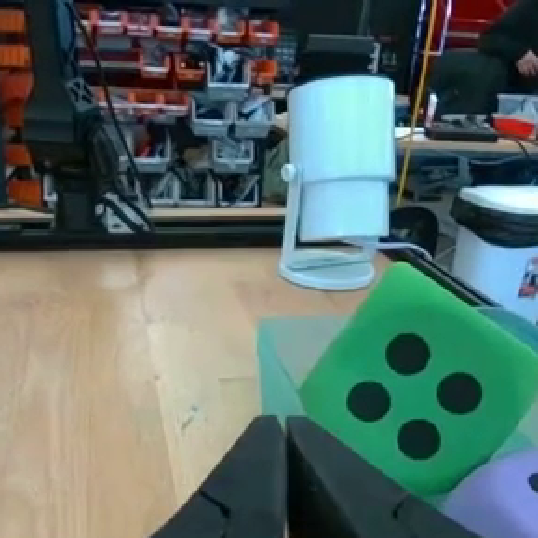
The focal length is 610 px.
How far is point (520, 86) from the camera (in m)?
2.508
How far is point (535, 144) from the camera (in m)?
2.205
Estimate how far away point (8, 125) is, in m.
2.402
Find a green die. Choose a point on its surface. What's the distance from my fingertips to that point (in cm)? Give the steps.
Where the fingertips would meet: pixel (278, 443), depth ≈ 10.9 cm
Green die: pixel (423, 384), depth ≈ 24.6 cm
Forward = object depth - fingertip depth = 24.6 - 10.9 = 13.7 cm
Right of the fingertips ≈ 7.2 cm
Down from the fingertips ≈ 0.0 cm
Total distance = √(forward² + right² + down²) = √(13.7² + 7.2² + 0.0²) = 15.5 cm
